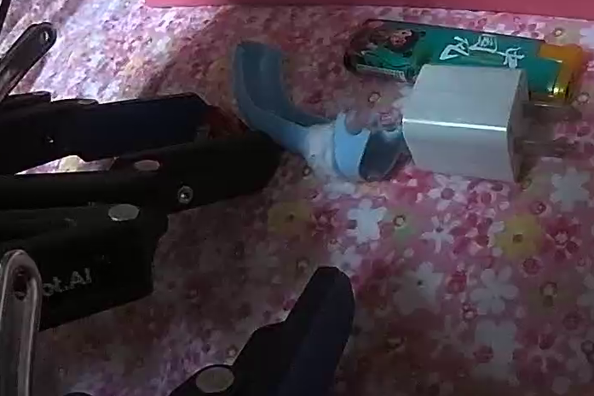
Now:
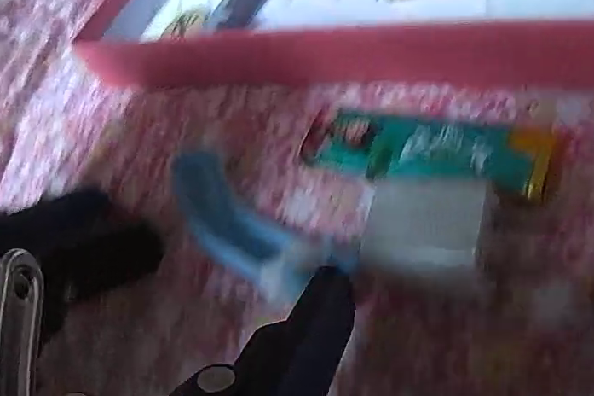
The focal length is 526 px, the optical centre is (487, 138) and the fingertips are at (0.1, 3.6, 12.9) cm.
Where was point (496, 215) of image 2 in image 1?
[525, 108]
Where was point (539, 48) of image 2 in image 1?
out of view
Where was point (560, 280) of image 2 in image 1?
[577, 169]
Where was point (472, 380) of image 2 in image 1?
[492, 251]
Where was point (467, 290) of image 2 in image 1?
[492, 173]
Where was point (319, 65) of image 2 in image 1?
out of view
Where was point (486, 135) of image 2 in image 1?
[518, 44]
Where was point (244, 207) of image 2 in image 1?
[288, 97]
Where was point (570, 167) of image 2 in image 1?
[591, 79]
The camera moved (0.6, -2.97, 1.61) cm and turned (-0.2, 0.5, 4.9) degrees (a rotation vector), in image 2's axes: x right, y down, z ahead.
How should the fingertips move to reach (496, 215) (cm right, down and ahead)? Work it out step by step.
In image 1: (525, 108)
Lens distortion: small
Corrected for the turn = (525, 108) rotated by (0.2, -0.5, -4.9) degrees = (518, 103)
Shift in y = 103 − 215 = -112 px
Pixels from centre = 103 − 138 = -35 px
Depth = (focal length × move down − pixels from centre × move ahead) ÷ shift = (526 × (-2.97) − (-35) × 1.61) ÷ (-112) = (-1562.22 − (-56.35)) ÷ (-112) = -1505.87 ÷ (-112) = 13.4 cm
Right of the camera = (x − centre x) × depth ÷ focal length = (496 − 487) × 13.4 ÷ 526 = 0.2 cm
Down from the camera = (y − centre y) × depth ÷ focal length = (215 − 138) × 13.4 ÷ 526 = 2.0 cm
From the fingertips = (right, down, depth) − fingertips = (0.2, 2.0, 13.4) − (0.1, 3.6, 12.9) = (0.1, -1.6, 0.5) cm
Is that point where the fingertips would close? maybe
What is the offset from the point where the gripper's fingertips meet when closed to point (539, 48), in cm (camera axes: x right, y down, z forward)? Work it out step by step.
In image 1: out of view, so can't triangulate
Estimated depth ≈ 14.9 cm
Right of the camera = (x − centre x) × depth ÷ focal length = (539 − 487) × 14.9 ÷ 526 = 1.5 cm
Down from the camera = (y − centre y) × depth ÷ focal length = (48 − 138) × 14.9 ÷ 526 = -2.5 cm
From the fingertips = (right, down, depth) − fingertips = (1.5, -2.5, 14.9) − (0.1, 3.6, 12.9) = (1.4, -6.1, 2.0) cm
Is that point where the fingertips would close? no
